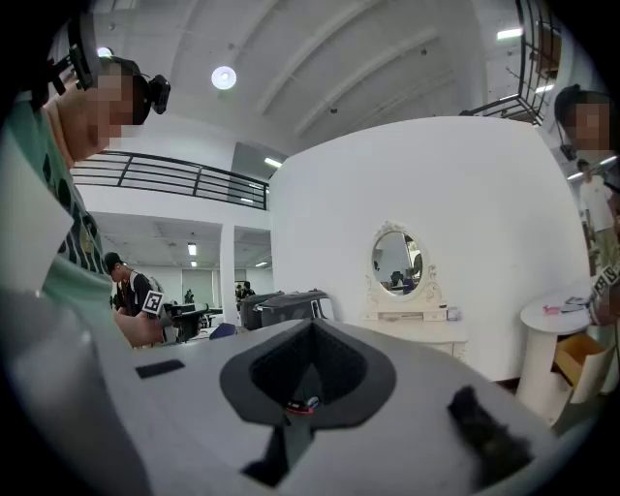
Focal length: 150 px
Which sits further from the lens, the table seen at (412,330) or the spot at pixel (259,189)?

spot at pixel (259,189)

